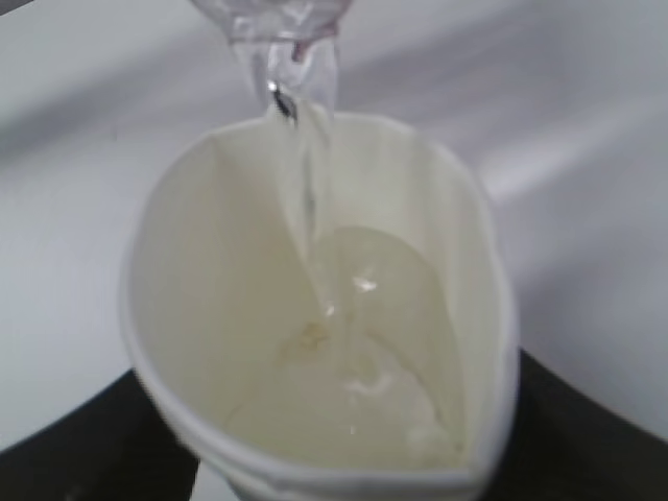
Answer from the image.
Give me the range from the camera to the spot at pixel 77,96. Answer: 0.425 m.
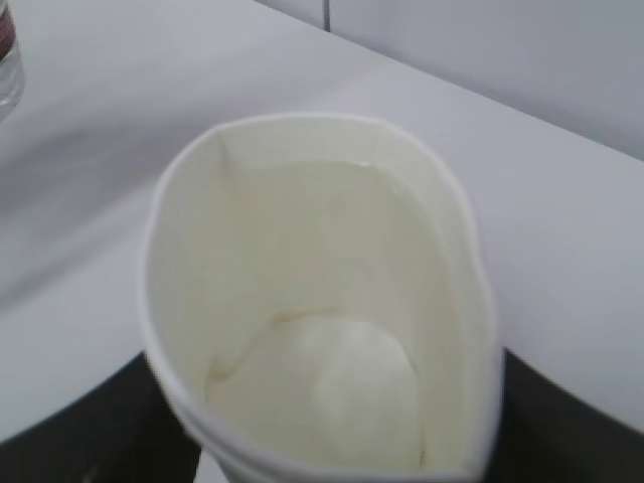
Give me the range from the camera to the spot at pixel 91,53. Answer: 0.434 m.
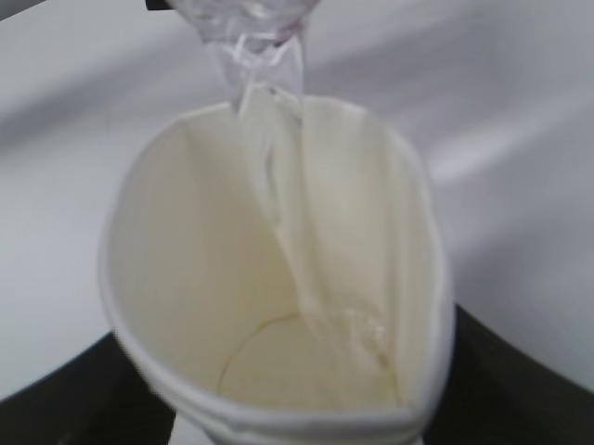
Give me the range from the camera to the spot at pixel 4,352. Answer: 0.251 m.
